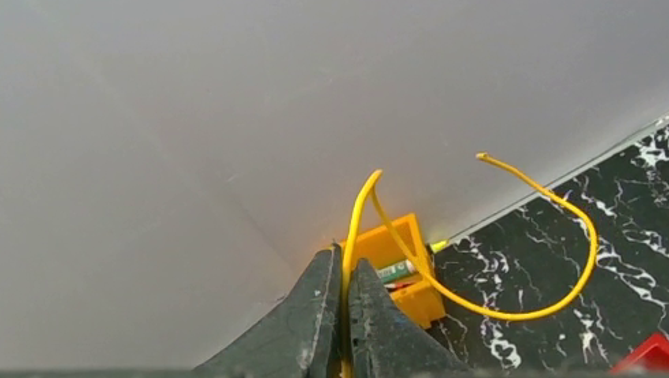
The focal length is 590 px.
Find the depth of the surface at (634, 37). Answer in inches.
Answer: Approximately 27.5 inches.
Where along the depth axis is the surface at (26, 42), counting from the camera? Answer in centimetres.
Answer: It's about 55.9 centimetres away.
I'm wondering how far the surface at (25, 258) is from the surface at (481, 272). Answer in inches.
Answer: Close to 21.3 inches.
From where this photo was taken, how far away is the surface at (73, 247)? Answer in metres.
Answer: Roughly 0.695 metres.
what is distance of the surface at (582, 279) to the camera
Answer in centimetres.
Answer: It's roughly 64.6 centimetres from the lens.
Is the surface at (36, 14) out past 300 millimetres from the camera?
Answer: Yes
